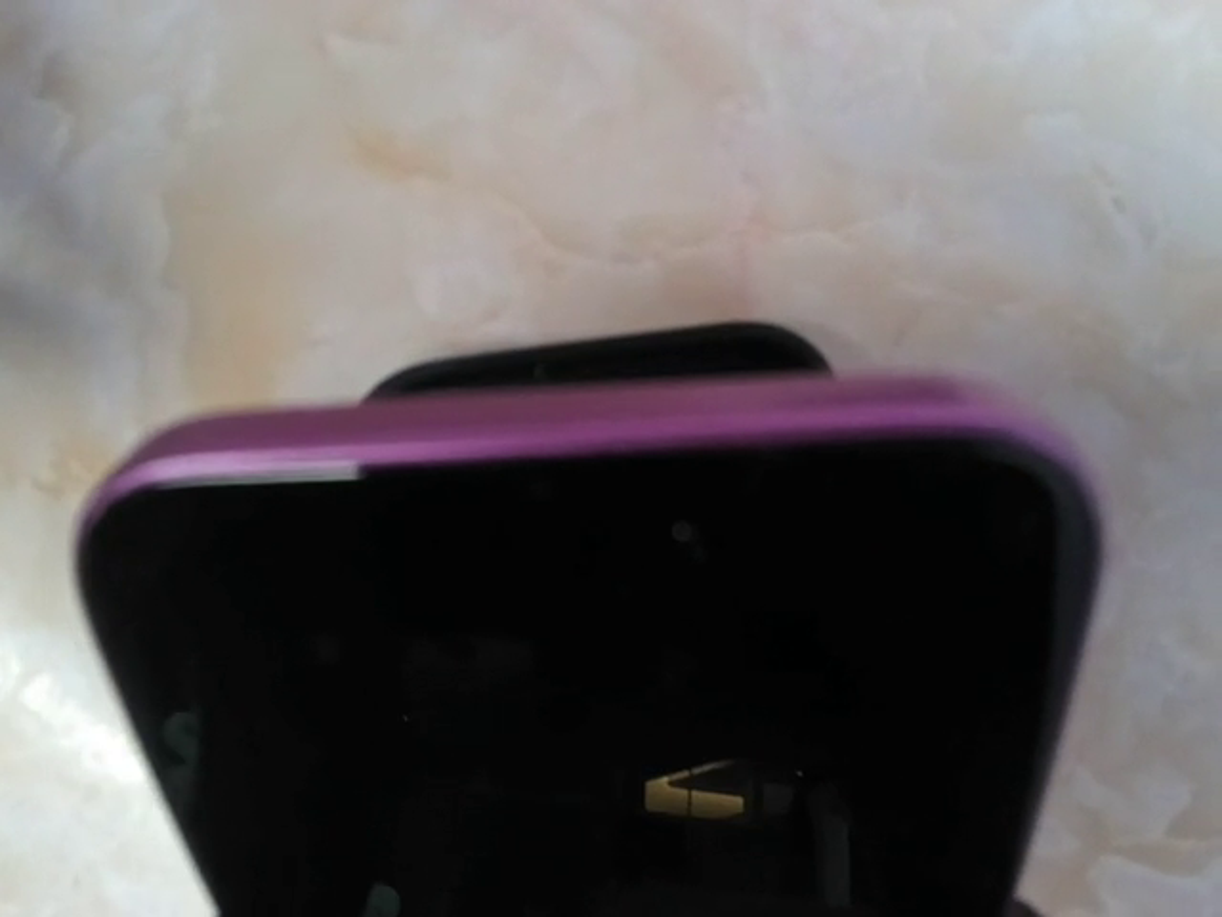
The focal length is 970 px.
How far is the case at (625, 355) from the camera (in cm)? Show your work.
Real size ≈ 6.5 cm
Edge pixels: (402, 369), (811, 345)
Apparent size = √((811 − 402)² + (369 − 345)²) = 410 px
Depth = focal length × real size / apparent size = 970 × 6.5 / 410 = 15.4 cm
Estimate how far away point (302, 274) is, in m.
0.154
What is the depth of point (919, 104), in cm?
16.1
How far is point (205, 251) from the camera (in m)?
0.154
